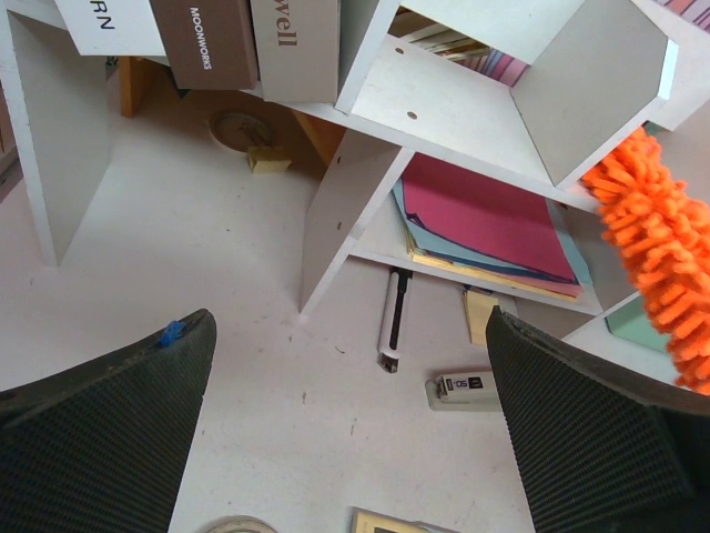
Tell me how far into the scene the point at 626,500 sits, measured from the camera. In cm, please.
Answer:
Approx. 7.3 cm.
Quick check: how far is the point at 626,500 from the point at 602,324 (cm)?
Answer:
Approx. 70.7 cm.
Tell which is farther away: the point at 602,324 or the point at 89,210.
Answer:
The point at 602,324.
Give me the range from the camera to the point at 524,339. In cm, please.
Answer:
Approx. 11.6 cm.
